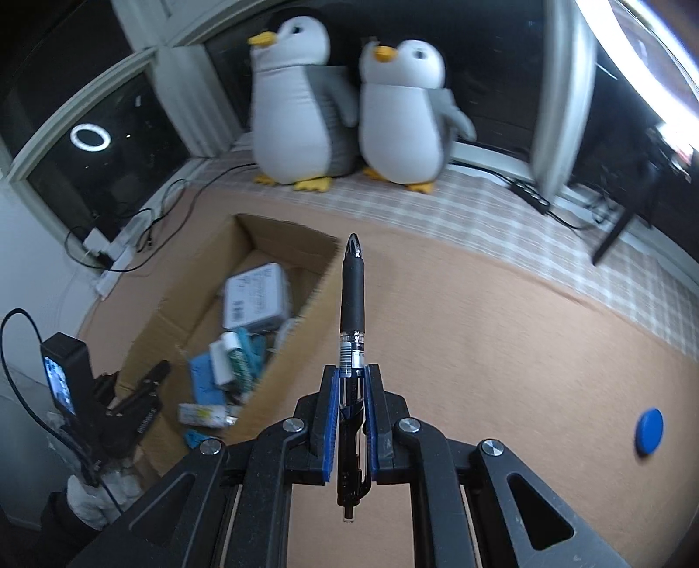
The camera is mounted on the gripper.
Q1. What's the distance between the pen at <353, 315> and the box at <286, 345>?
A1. About 8.7 cm

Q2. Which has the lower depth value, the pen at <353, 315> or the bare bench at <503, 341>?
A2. The pen

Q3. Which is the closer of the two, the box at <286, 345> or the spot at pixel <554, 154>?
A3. The box at <286, 345>

